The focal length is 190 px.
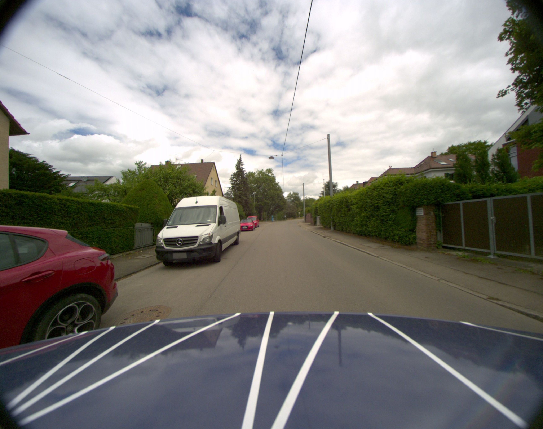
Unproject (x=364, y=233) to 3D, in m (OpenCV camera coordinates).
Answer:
(5.69, 1.06, 11.82)

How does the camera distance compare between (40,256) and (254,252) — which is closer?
(40,256)

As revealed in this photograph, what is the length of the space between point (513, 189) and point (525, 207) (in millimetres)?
5006

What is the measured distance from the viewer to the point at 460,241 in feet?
20.9

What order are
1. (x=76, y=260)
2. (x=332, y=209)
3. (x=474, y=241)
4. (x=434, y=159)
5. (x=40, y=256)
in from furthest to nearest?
(x=434, y=159), (x=332, y=209), (x=474, y=241), (x=76, y=260), (x=40, y=256)

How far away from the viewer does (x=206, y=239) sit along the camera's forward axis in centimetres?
617

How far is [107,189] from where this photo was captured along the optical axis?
50.0ft

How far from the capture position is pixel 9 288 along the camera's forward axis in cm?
177

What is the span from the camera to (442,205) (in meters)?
6.93

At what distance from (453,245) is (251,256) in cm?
742

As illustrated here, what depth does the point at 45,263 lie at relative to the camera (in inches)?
84.2

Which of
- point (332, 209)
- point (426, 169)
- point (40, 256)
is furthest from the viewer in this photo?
point (426, 169)

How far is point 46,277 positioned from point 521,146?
9.00 meters

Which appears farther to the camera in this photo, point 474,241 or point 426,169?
point 426,169

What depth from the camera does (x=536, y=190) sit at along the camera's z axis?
740cm

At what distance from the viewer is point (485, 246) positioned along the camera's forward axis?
5623mm

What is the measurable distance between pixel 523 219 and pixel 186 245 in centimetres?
899

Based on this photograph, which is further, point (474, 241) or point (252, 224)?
point (252, 224)

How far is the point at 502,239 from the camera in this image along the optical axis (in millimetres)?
5206

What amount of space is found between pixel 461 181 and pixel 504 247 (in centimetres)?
551

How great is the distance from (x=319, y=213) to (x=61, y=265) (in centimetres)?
2128

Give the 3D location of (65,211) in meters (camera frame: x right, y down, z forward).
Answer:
(-6.15, -0.15, 5.66)

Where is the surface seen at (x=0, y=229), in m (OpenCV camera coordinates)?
(-6.20, 0.29, 4.34)
